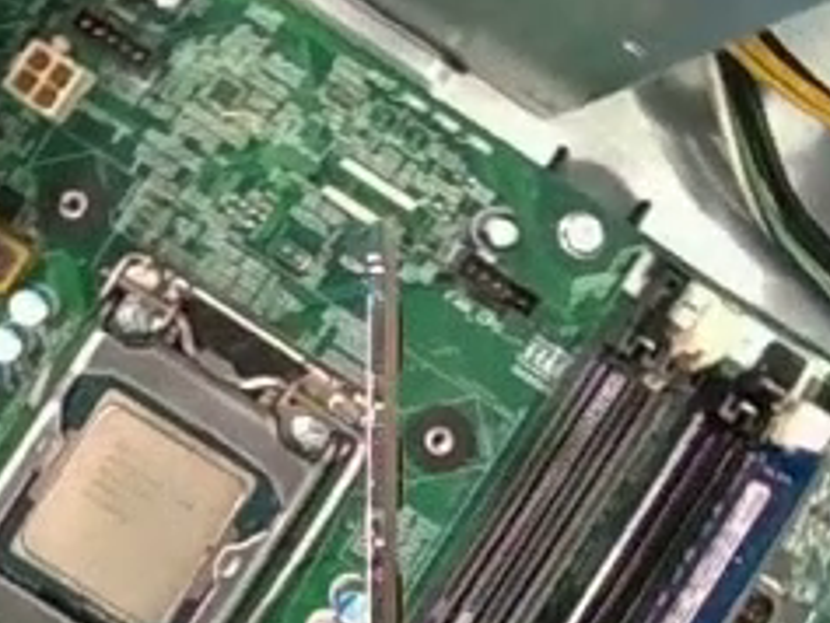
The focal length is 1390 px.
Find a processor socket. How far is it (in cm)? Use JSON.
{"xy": [152, 491], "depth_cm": 23.3}
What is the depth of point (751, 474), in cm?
23.0
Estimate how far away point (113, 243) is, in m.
0.24
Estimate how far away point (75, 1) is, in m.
0.24
